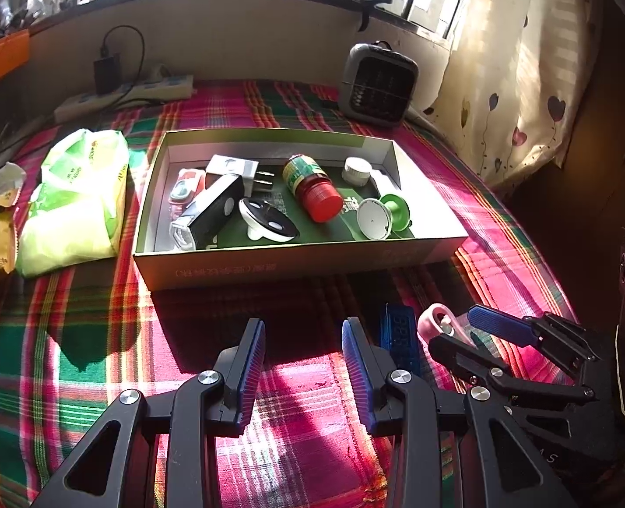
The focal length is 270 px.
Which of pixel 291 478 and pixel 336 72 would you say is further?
pixel 336 72

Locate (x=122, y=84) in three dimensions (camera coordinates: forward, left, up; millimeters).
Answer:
(314, 330, 301)

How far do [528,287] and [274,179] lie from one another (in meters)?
0.305

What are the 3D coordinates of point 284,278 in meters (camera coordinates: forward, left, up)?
(0.172, 0.018, -0.016)

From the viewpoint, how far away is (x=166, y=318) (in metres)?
0.138

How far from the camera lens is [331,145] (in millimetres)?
267

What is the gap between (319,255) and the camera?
16.1 centimetres

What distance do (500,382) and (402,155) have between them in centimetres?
24.1

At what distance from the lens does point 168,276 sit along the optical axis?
139 mm

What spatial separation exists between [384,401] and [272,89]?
0.515m

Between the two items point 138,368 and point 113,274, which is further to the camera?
point 113,274

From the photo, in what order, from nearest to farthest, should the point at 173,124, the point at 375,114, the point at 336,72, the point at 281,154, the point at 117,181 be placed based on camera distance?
the point at 117,181 < the point at 281,154 < the point at 173,124 < the point at 375,114 < the point at 336,72

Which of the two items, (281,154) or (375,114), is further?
(375,114)

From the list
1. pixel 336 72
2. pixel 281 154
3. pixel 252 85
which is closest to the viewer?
pixel 281 154

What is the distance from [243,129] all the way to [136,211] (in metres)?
0.121

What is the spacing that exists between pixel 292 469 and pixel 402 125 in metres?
0.532

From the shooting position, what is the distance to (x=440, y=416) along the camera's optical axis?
0.064 meters

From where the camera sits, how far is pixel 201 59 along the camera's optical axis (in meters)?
0.385

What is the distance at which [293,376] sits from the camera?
5.38 inches

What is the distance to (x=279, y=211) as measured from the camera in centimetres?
20.1

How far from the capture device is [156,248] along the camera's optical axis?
16.3 centimetres

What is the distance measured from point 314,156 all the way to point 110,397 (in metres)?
0.272

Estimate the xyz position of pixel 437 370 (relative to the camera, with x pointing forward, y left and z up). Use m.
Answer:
(0.156, -0.085, -0.078)
